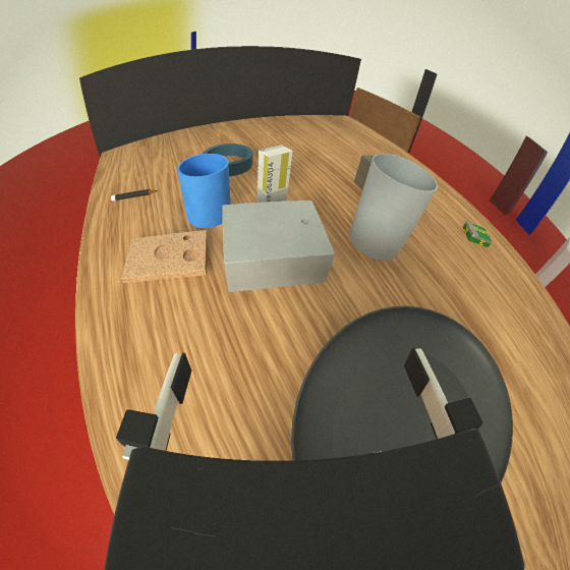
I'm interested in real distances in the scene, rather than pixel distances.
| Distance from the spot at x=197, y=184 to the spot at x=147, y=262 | 10.8 cm |
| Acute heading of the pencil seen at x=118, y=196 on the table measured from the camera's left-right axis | 9 deg |
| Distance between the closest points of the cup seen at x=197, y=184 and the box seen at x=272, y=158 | 4.1 cm |
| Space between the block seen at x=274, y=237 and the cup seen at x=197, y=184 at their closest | 2.1 cm |
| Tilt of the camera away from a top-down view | 36 deg |
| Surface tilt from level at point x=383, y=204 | 89 deg |
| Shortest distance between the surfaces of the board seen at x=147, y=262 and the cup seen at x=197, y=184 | 1.4 cm |
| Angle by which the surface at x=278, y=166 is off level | 90 deg |
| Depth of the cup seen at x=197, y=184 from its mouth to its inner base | 7.3 cm |
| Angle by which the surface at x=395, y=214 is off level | 89 deg |
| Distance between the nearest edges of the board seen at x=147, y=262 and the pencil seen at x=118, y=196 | 11.1 cm |
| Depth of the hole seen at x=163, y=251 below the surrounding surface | 0.4 cm |
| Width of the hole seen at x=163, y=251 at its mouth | 2.6 cm |
